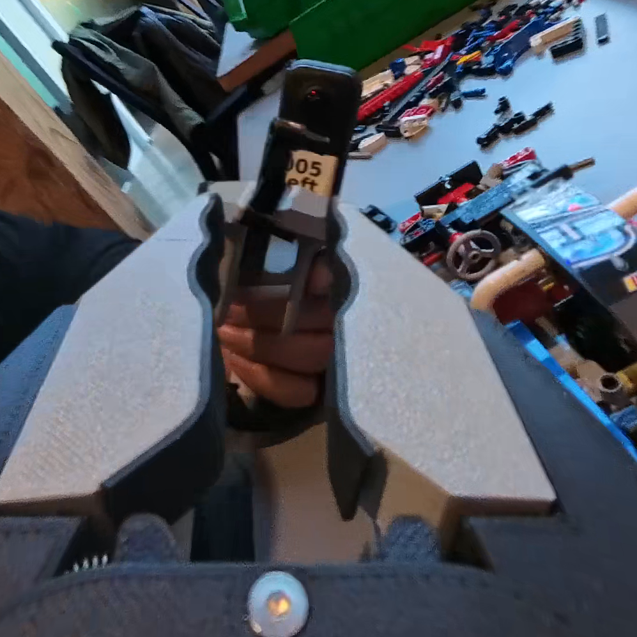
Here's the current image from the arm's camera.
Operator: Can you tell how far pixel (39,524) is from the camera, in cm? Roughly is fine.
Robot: Looks like 6 centimetres.
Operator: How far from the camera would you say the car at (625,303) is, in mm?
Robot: The car at (625,303) sits about 155 millimetres away.
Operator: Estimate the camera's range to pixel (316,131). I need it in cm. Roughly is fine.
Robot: 28 centimetres.
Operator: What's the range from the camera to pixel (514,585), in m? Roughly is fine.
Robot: Roughly 0.06 metres.
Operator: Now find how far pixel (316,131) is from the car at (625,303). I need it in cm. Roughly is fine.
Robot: Around 19 centimetres.
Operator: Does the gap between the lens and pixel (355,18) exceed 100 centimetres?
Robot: no
